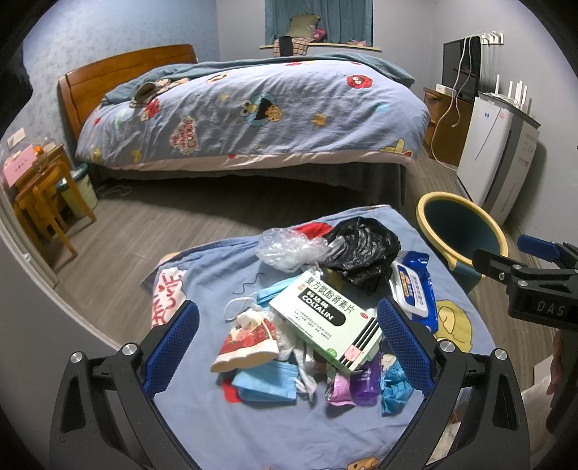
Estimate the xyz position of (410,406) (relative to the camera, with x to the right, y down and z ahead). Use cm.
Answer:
(15.5, 21.4, 19.2)

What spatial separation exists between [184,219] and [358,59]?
36.88 inches

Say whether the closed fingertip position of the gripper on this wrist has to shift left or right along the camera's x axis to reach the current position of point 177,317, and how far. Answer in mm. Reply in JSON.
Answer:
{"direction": "left", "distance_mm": 51}

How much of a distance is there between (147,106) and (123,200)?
1.852 feet

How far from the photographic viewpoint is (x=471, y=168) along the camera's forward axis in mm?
841

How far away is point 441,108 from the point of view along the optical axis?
1.022 meters

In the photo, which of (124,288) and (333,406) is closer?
(333,406)

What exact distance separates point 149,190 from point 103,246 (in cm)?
42.4

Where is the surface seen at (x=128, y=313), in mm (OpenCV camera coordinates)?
(-514, 237, 545)

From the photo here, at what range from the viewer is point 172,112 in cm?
70.8

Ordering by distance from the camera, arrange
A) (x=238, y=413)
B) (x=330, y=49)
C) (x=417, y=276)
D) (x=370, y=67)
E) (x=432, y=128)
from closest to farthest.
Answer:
1. (x=238, y=413)
2. (x=417, y=276)
3. (x=370, y=67)
4. (x=432, y=128)
5. (x=330, y=49)

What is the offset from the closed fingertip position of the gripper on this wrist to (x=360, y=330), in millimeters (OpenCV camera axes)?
(83, 72, 103)

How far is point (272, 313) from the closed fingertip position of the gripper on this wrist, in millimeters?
153

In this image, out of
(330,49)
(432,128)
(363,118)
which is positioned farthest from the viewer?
(330,49)

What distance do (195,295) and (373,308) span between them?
280 mm

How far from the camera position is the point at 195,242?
0.757m

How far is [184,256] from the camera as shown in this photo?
0.383 m

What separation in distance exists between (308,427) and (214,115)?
86.4 centimetres

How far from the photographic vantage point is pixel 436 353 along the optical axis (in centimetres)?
6.1

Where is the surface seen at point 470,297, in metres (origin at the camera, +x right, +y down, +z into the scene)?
(0.599, 0.192, 0.533)

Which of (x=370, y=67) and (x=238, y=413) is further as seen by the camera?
(x=370, y=67)

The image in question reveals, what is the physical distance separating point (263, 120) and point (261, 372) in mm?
670

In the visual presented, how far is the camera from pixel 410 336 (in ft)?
0.248

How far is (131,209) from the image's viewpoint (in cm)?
94.7

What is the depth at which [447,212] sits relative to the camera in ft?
1.610

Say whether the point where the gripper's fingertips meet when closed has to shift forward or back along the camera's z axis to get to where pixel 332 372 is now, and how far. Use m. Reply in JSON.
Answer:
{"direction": "forward", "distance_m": 0.090}

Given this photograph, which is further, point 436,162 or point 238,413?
point 436,162
